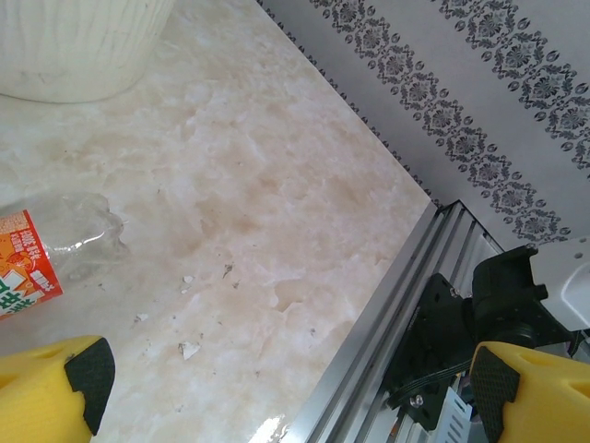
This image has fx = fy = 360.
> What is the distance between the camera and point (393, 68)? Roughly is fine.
61 centimetres
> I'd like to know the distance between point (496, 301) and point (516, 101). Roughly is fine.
36 centimetres
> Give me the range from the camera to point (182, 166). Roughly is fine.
35 centimetres
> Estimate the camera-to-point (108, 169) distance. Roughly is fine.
31 centimetres
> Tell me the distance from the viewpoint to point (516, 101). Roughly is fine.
53 centimetres
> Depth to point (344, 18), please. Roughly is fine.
61 centimetres
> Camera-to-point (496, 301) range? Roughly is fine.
32 centimetres
